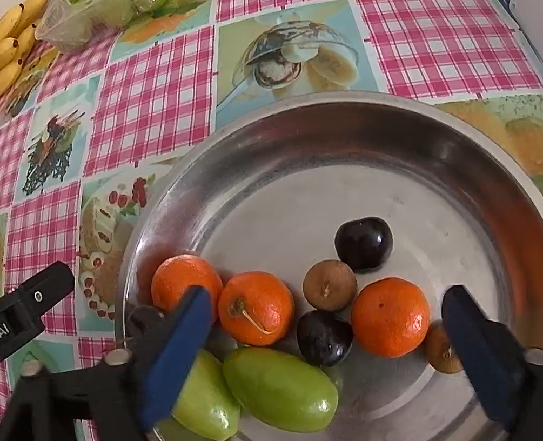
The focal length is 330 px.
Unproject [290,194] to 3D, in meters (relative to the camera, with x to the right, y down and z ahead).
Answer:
(0.011, -0.015, 0.191)

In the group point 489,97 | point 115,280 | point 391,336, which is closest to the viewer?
point 391,336

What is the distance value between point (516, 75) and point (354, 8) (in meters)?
0.14

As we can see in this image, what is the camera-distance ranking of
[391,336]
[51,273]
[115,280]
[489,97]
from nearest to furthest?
[391,336] → [51,273] → [489,97] → [115,280]

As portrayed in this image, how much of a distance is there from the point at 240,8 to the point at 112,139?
160mm

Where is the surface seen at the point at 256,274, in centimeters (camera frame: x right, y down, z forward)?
(-0.7, 2.6, 15.9)

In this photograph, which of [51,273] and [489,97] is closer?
[51,273]

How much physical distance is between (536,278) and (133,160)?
0.891 ft

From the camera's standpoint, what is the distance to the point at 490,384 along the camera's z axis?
0.06 meters

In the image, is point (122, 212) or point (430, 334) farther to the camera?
point (122, 212)

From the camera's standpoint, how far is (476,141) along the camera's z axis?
0.14 metres

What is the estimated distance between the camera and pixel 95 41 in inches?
12.49

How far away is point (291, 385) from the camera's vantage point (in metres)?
0.13

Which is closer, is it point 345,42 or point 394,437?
point 394,437

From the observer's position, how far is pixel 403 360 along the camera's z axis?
151mm

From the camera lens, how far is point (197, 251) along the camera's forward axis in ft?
0.64

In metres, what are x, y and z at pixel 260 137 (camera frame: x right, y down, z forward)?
(-0.007, -0.046, 0.181)

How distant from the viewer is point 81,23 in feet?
0.90

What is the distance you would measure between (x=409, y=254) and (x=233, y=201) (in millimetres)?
105

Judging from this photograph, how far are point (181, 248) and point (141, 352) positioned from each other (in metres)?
0.12

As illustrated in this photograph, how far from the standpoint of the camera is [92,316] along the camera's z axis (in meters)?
0.21

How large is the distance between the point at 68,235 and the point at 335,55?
0.25m

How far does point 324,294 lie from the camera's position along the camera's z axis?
149mm
